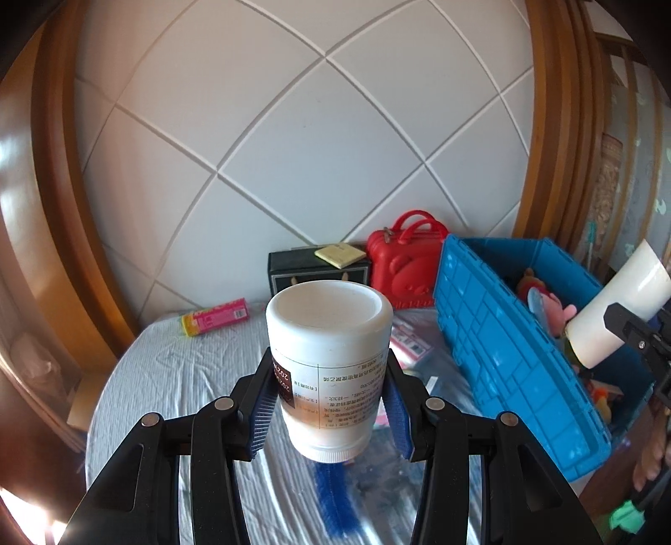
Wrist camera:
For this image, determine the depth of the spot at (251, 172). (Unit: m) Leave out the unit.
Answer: 0.618
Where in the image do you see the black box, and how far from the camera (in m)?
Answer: (310, 272), 0.676 m
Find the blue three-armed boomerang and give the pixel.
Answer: not visible
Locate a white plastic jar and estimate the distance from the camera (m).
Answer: (329, 357), 0.081 m
